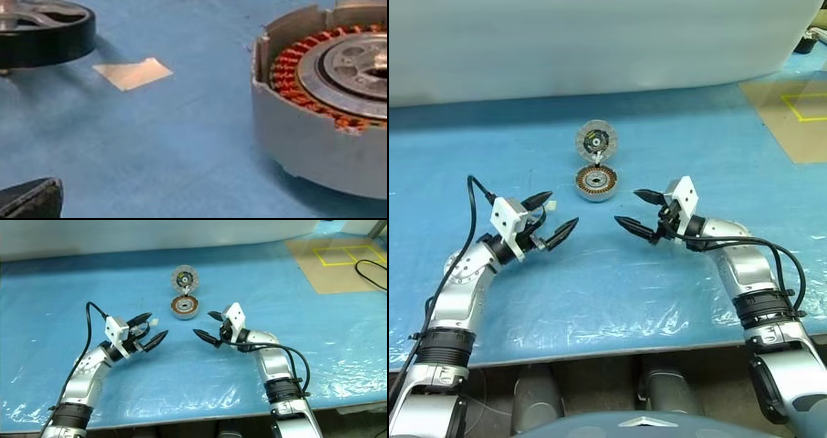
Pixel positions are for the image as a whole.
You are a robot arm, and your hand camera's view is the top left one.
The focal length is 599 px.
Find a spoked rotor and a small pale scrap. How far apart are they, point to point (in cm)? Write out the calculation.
Spoked rotor: at (0, 29), depth: about 24.4 cm
Small pale scrap: at (129, 75), depth: about 26.1 cm
Gap in the image plane: about 5.4 cm
Depth gap = 26.1 - 24.4 = 1.7 cm
Total distance = sqrt(gap in the image plane^2 + depth gap^2) = sqrt(5.4^2 + 1.7^2) = 5.7 cm
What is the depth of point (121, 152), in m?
0.217
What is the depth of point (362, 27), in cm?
22.3
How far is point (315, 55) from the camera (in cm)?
20.4
